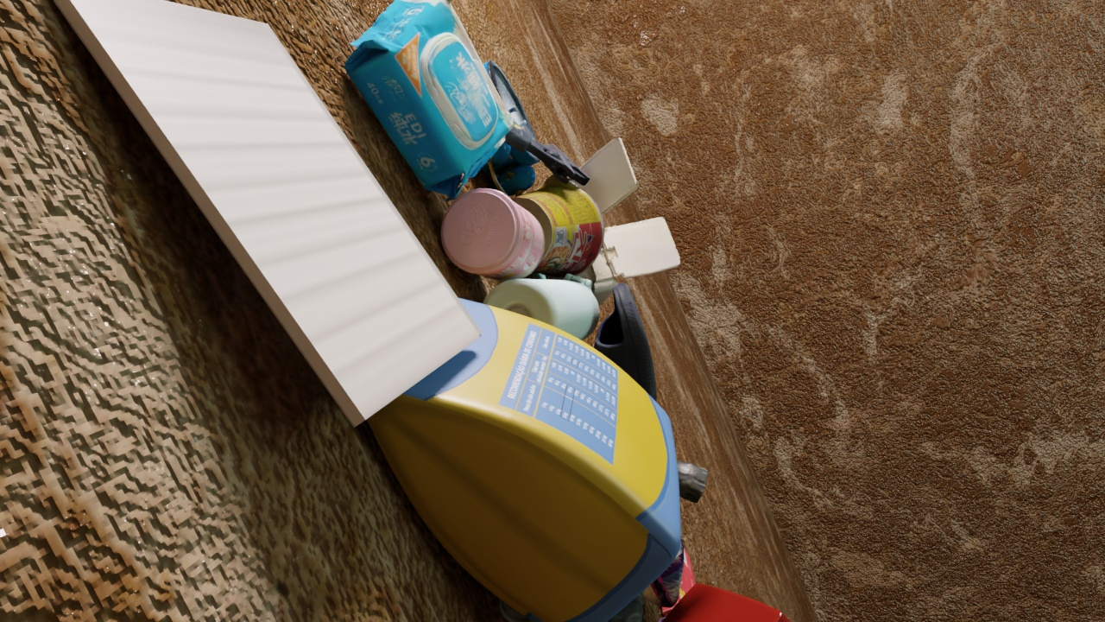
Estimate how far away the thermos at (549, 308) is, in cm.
71.5
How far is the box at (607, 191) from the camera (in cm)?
88.0
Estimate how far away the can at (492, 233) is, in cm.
64.7
